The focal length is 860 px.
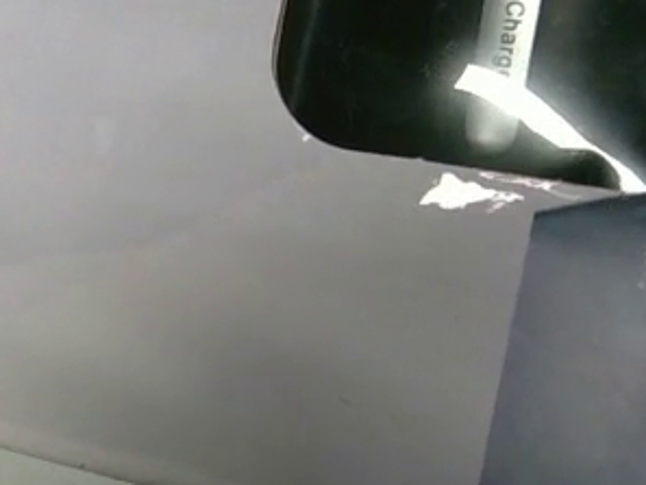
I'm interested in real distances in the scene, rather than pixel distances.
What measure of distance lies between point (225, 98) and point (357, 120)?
0.015 m

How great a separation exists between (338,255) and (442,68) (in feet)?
0.076

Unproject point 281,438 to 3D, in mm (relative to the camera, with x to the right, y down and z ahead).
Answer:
(-4, 21, 89)

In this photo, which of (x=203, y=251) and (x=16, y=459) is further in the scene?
(x=16, y=459)

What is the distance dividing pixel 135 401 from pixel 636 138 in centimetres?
6.0

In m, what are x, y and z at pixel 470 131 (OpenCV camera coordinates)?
(0.016, -0.012, 0.093)

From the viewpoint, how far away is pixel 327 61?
97 mm

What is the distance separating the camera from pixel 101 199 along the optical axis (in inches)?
3.85

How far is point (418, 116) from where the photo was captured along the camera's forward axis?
0.094m

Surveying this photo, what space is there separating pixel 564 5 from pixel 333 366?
4.5 cm

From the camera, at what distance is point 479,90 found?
0.309ft

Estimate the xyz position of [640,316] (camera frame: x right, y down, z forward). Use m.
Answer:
(0.031, 0.007, 0.087)

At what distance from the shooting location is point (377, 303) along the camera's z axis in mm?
91

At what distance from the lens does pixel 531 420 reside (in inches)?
3.39

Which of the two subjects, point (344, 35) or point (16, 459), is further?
point (16, 459)

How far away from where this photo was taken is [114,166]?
3.87 inches

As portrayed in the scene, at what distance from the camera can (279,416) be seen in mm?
90

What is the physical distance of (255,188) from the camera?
0.312 feet

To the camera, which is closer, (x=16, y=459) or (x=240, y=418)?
(x=240, y=418)

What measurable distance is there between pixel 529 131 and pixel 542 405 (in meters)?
0.029

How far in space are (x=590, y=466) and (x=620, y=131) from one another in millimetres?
34
